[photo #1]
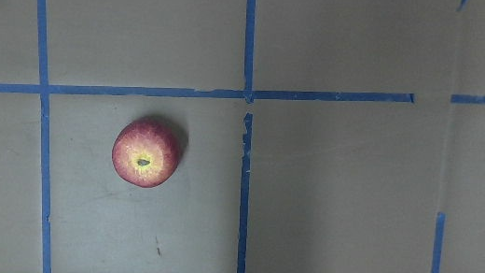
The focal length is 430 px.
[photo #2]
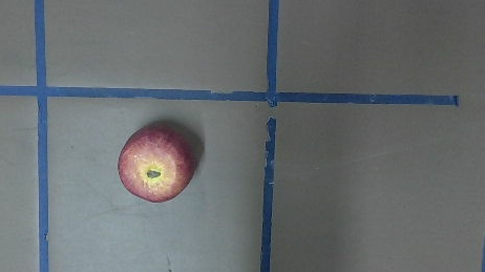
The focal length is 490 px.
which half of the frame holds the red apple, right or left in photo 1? left
